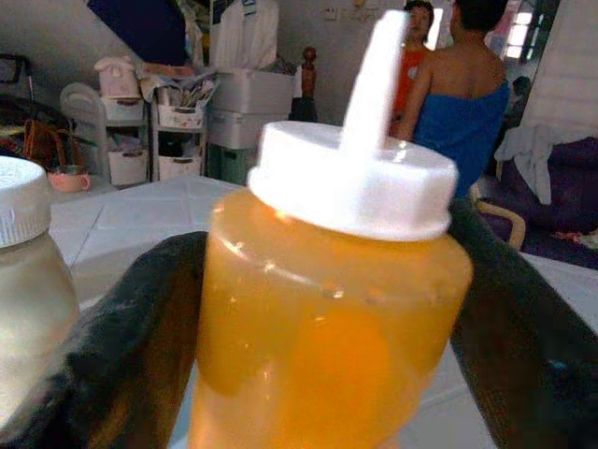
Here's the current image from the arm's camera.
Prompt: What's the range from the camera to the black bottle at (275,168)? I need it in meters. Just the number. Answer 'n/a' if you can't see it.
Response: n/a

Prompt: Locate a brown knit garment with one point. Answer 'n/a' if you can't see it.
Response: n/a

